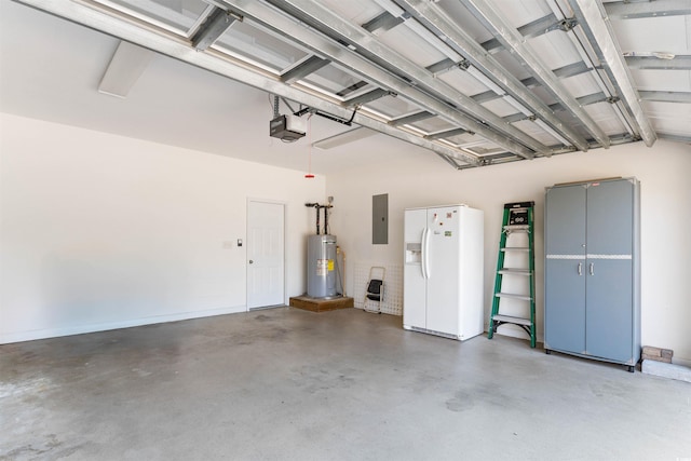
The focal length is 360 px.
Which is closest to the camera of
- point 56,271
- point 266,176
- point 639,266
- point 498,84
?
point 498,84

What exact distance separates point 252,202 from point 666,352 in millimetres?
6271

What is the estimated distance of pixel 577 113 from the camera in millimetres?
3195

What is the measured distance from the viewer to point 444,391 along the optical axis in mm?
3250

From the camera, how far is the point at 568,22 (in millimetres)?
1933

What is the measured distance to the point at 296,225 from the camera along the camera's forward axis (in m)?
7.59

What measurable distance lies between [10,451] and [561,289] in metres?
5.10

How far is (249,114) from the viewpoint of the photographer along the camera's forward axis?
164 inches

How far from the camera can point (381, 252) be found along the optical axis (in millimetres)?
6898

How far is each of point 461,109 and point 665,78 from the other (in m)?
1.40

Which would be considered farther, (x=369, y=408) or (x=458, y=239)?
(x=458, y=239)

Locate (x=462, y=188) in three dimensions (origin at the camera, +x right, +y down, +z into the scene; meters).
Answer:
(1.85, -0.67, 5.75)

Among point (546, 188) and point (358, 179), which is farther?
point (358, 179)

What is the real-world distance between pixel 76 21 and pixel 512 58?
267 centimetres

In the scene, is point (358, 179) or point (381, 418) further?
point (358, 179)

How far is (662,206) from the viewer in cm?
399

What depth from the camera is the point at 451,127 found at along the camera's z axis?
4070 millimetres

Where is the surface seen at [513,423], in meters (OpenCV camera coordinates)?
(1.24, 1.42, 2.68)

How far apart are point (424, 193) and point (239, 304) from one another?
3898 mm

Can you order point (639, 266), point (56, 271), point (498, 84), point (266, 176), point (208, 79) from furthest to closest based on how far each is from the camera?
point (266, 176), point (56, 271), point (639, 266), point (208, 79), point (498, 84)

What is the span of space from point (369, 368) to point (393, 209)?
11.4 ft

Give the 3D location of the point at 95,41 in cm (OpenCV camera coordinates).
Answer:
(-188, -142, 273)

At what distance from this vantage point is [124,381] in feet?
11.2
